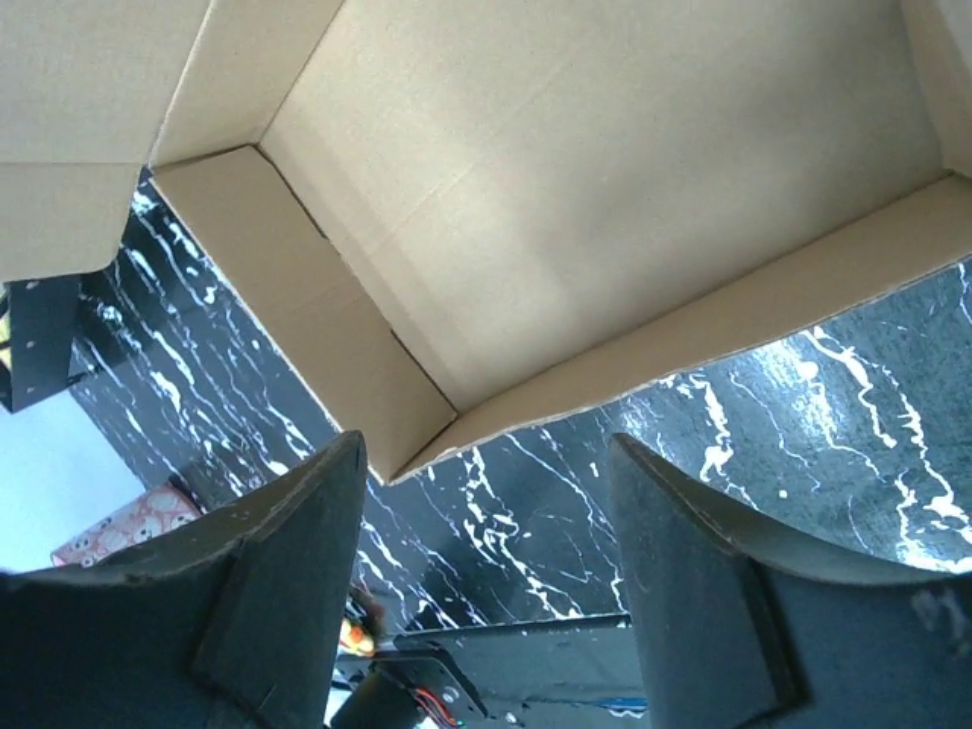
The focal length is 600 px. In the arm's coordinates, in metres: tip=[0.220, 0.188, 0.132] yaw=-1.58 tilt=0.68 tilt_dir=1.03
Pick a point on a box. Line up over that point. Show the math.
Box: pixel (608, 169)
Where the gripper would land: (658, 290)
Gap right in the image ≈ -0.024 m
Gap up in the image ≈ 0.044 m
Image right, in the arm's axes = (cos(yaw), sin(yaw)) = (cos(-1.58), sin(-1.58)) = (-0.009, -1.000)
Image up, in the arm's axes = (-sin(yaw), cos(yaw)) = (1.000, -0.009)
Move = gap right × image right + gap up × image up = -0.024 × (-0.009, -1.000) + 0.044 × (1.000, -0.009) = (0.044, 0.024) m
Target = tip + move = (0.220, 0.188) + (0.044, 0.024) = (0.264, 0.212) m
Length of the move = √(0.044² + 0.024²) = 0.050 m
Lined up before moving (within 0.02 m)? 0.050 ≥ 0.02, so no
